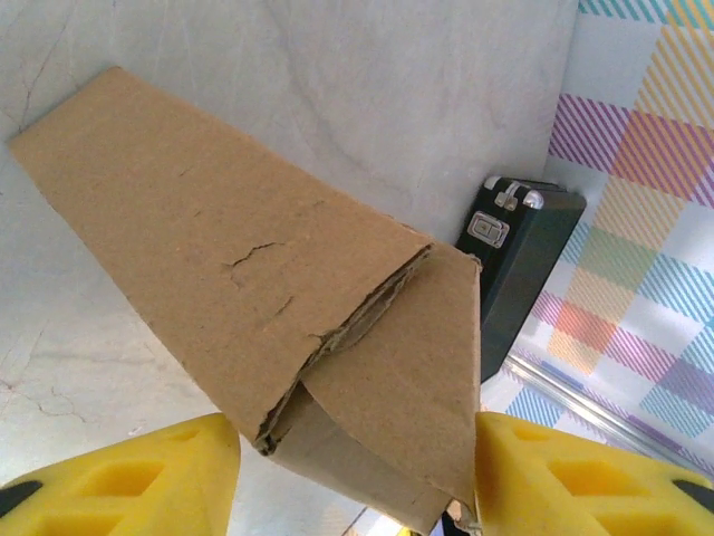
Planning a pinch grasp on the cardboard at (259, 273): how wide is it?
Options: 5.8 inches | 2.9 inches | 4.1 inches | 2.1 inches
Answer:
2.1 inches
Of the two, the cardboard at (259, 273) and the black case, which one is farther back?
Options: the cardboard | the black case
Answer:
the black case
